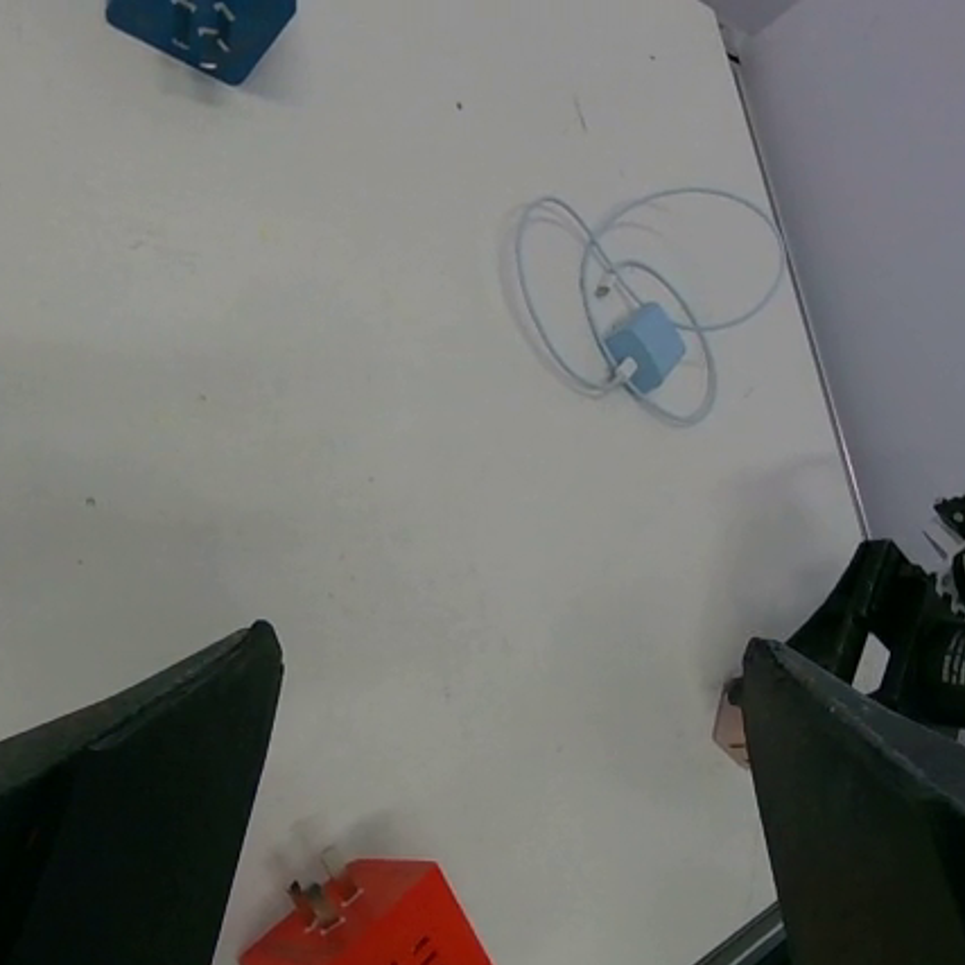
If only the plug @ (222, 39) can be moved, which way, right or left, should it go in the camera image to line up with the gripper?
Right
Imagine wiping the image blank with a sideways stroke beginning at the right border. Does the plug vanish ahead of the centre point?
No
